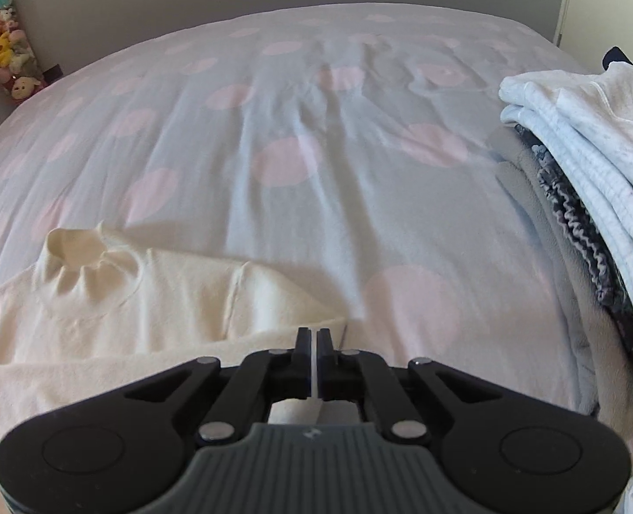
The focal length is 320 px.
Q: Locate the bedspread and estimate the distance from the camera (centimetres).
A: (285, 160), 31 centimeters
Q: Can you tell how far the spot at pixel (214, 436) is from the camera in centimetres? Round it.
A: 5
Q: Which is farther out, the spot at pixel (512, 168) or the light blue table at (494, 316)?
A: no light blue table visible
